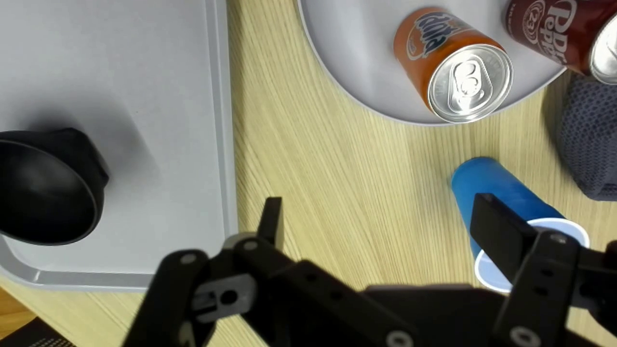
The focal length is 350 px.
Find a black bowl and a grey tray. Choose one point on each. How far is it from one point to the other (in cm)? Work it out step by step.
Black bowl: at (54, 179), depth ≈ 36.0 cm
Grey tray: at (114, 73), depth ≈ 32.1 cm
Gap across the image ≈ 12.8 cm
Depth gap = 36.0 − 32.1 = 3.9 cm
Total distance = √(gap across the image² + depth gap²) = √(12.8² + 3.9²) = 13.4 cm
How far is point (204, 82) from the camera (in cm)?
32.7
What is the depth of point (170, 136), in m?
0.36
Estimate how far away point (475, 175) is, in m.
0.36
